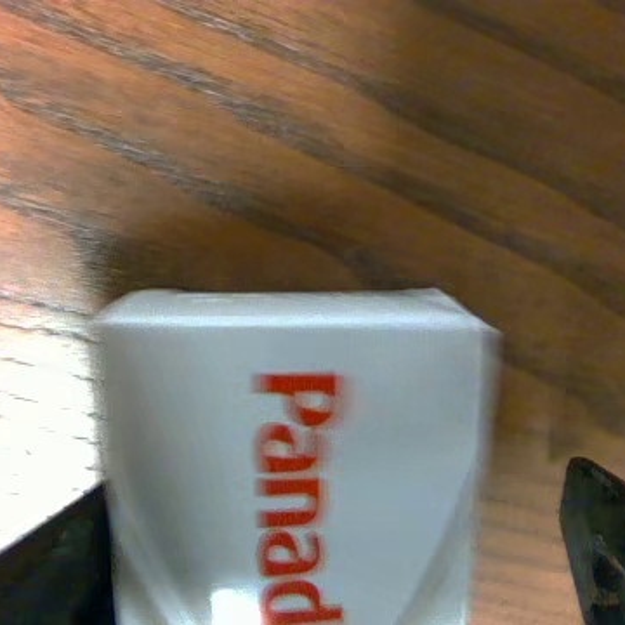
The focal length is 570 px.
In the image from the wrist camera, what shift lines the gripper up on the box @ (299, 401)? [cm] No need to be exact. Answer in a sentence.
The offset is 1 centimeter left and 3 centimeters up.
